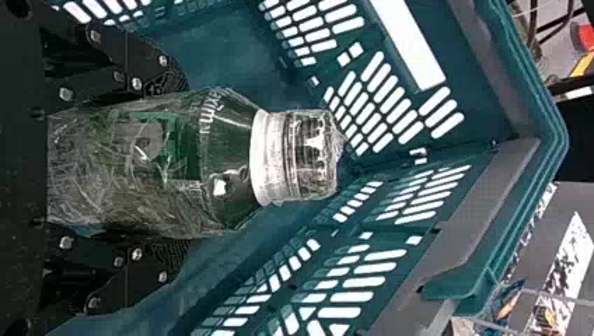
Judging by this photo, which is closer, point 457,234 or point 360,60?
point 457,234

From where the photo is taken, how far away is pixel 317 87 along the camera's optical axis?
0.396 m

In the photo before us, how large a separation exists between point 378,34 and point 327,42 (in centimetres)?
7.9

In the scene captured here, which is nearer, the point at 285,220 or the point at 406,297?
the point at 406,297

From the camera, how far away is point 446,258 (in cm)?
18.0

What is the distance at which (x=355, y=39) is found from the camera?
0.312m

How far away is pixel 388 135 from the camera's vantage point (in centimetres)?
35.5

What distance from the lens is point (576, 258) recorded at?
2.114m

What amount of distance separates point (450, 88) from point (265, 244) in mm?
256

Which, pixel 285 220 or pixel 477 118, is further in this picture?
pixel 285 220

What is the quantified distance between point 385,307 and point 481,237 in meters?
0.072

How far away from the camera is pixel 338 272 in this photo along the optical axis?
0.238 metres

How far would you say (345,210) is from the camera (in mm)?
338

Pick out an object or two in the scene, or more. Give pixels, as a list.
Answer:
- bottle (154,165)

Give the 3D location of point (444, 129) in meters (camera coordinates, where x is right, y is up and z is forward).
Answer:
(0.141, 0.037, 0.299)

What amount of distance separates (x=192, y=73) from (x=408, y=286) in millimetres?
311

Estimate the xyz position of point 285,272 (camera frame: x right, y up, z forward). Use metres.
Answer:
(-0.016, -0.102, 0.292)

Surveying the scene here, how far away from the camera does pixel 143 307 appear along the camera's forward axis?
294 mm
